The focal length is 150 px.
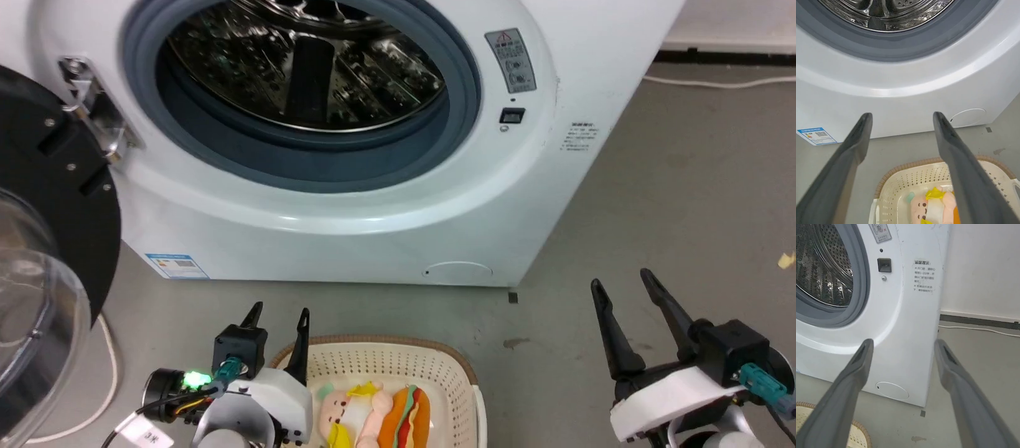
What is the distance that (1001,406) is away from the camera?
54.9 centimetres

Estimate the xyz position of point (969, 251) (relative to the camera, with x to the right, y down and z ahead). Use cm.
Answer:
(26.3, -36.4, 65.7)

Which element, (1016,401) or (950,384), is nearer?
(950,384)

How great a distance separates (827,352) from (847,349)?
0.072m

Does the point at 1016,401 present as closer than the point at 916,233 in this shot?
No

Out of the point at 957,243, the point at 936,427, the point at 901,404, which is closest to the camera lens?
the point at 936,427

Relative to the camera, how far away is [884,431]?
1.625 ft

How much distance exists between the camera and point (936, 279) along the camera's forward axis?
0.223 metres

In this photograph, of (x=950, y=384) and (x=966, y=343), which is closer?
(x=950, y=384)

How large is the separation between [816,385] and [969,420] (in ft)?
2.311

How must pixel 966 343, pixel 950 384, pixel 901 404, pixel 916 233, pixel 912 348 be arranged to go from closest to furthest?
pixel 950 384
pixel 916 233
pixel 912 348
pixel 901 404
pixel 966 343

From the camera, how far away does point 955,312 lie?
858mm

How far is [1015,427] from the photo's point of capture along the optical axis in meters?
0.499

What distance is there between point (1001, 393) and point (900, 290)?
571mm

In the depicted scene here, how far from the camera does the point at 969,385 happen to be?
7.5cm

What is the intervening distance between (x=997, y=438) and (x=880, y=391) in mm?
505

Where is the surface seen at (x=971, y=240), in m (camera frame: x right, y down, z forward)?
(0.263, -0.396, 0.628)

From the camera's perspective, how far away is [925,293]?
0.241 meters

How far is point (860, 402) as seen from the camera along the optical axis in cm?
56.2

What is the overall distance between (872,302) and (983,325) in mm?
732

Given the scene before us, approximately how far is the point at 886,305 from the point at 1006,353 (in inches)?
26.06

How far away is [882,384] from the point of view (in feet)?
1.584

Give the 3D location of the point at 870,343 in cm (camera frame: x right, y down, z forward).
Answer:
(-2.6, 0.5, 10.2)
